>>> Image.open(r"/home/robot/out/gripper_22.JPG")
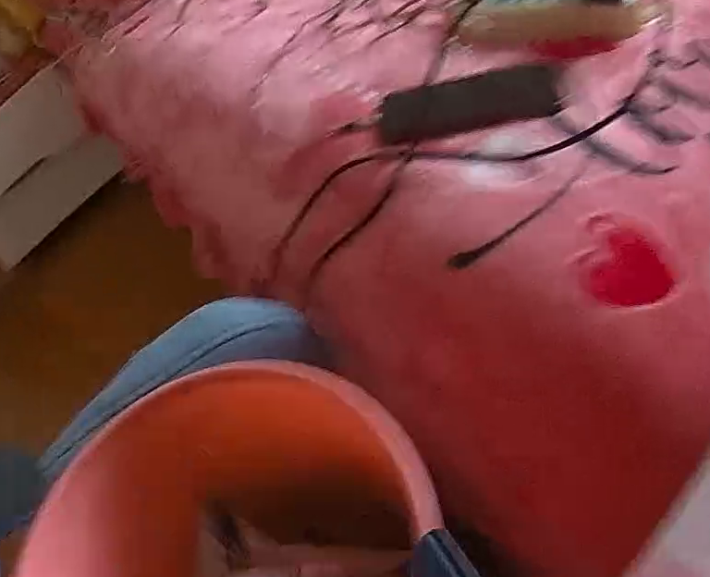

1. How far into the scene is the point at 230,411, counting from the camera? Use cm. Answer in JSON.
{"value_cm": 27.8}
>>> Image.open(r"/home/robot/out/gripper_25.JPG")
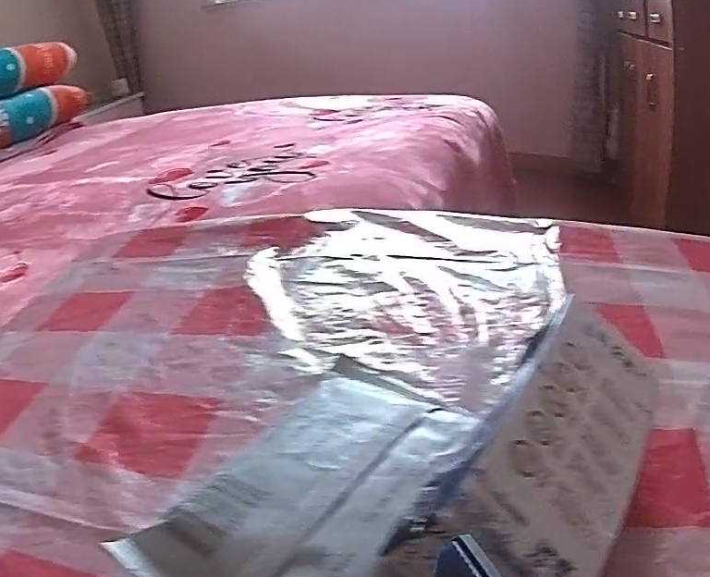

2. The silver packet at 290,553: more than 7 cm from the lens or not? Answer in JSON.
{"value": true}
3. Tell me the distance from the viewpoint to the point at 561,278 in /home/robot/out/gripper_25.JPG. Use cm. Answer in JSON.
{"value_cm": 34.9}
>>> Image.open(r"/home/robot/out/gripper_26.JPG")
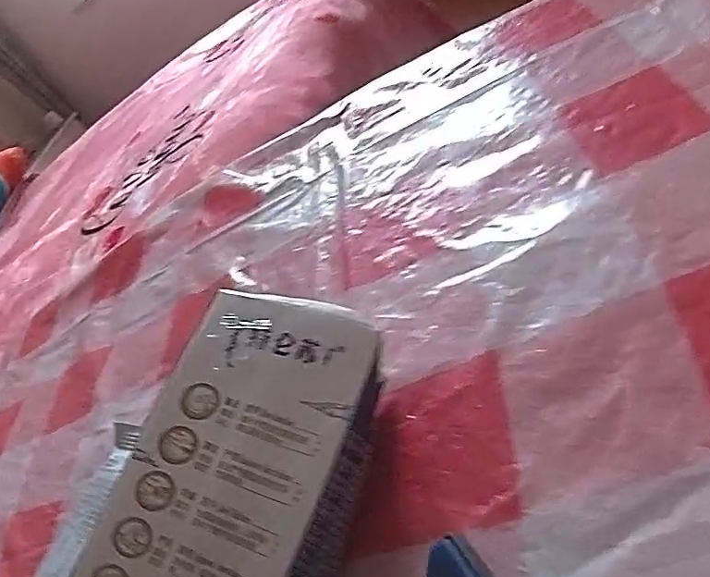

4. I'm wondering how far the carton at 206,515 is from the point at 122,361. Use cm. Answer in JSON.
{"value_cm": 20.0}
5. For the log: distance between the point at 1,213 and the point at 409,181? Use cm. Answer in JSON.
{"value_cm": 208.6}
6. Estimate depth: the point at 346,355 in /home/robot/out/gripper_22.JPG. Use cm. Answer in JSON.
{"value_cm": 38.1}
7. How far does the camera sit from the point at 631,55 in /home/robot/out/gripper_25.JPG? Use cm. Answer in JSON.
{"value_cm": 166.3}
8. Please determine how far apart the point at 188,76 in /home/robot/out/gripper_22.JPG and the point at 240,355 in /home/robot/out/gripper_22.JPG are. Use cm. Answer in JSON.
{"value_cm": 45.9}
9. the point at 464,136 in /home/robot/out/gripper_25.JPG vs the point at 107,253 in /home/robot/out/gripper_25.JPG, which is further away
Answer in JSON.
{"value": "point at 464,136 in /home/robot/out/gripper_25.JPG"}
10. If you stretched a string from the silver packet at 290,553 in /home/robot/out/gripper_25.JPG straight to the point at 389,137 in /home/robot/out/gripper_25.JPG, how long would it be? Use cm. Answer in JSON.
{"value_cm": 99.4}
